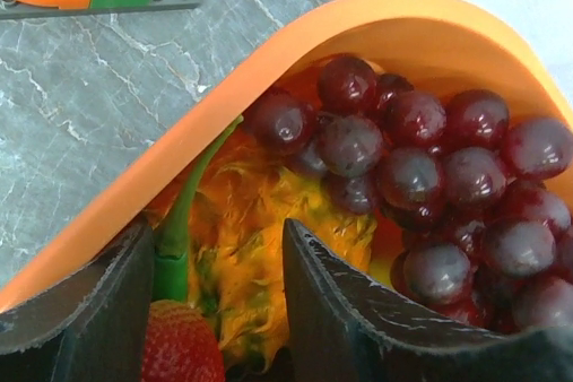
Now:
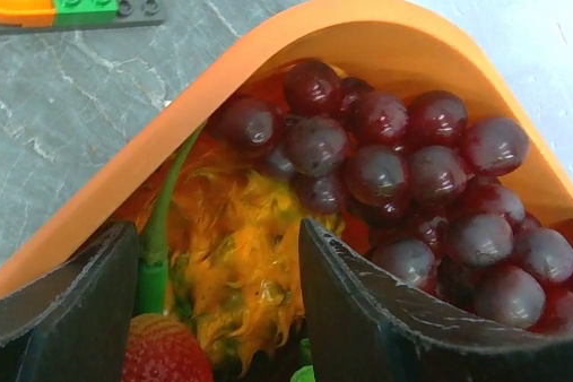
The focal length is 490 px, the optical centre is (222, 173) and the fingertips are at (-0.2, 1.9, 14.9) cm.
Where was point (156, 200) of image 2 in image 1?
[179, 195]
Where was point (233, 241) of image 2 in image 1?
[261, 238]
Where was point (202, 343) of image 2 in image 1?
[226, 337]
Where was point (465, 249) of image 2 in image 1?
[502, 257]
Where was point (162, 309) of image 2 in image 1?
[185, 299]
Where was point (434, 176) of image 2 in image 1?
[471, 180]
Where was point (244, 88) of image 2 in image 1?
[279, 82]
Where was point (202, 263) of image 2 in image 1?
[230, 259]
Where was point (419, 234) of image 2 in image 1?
[455, 239]
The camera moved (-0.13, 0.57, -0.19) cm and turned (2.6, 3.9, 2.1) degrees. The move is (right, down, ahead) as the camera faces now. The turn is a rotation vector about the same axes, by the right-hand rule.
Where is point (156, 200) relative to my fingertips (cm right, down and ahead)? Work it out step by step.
Same point in image 1: (179, 195)
Lens distortion: small
Corrected for the turn = (179, 195) rotated by (-2.6, -3.9, -2.1) degrees = (146, 220)
Parallax in y = 220 − 200 = 20 px
Pixels from centre = 220 − 173 = 47 px
Depth = (focal length × move down − pixels from centre × move ahead) ÷ parallax = (490 × 0.57 − 47 × (-0.19)) ÷ 20 = (279.3 − (-8.93)) ÷ 20 = 288.23 ÷ 20 = 14.4 cm
Right of the camera = (x − centre x) × depth ÷ focal length = (156 − 222) × 14.4 ÷ 490 = -1.9 cm
Down from the camera = (y − centre y) × depth ÷ focal length = (200 − 173) × 14.4 ÷ 490 = 0.8 cm
From the fingertips = (right, down, depth) − fingertips = (-1.9, 0.8, 14.4) − (-0.2, 1.9, 14.9) = (-1.7, -1.1, -0.5) cm
Would closing now pinch that exact spot? maybe
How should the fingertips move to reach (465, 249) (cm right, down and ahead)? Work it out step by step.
Same point in image 1: (502, 257)
Lens distortion: small
Corrected for the turn = (502, 257) rotated by (-2.6, -3.9, -2.1) degrees = (465, 267)
Parallax in y = 267 − 249 = 18 px
Pixels from centre = 267 − 173 = 94 px
Depth = (focal length × move down − pixels from centre × move ahead) ÷ parallax = (490 × 0.57 − 94 × (-0.19)) ÷ 18 = (279.3 − (-17.86)) ÷ 18 = 297.16 ÷ 18 = 16.5 cm
Right of the camera = (x − centre x) × depth ÷ focal length = (465 − 222) × 16.5 ÷ 490 = 8.2 cm
Down from the camera = (y − centre y) × depth ÷ focal length = (249 − 173) × 16.5 ÷ 490 = 2.6 cm
From the fingertips = (right, down, depth) − fingertips = (8.2, 2.6, 16.5) − (-0.2, 1.9, 14.9) = (8.4, 0.7, 1.6) cm
Would closing now pinch that exact spot? no
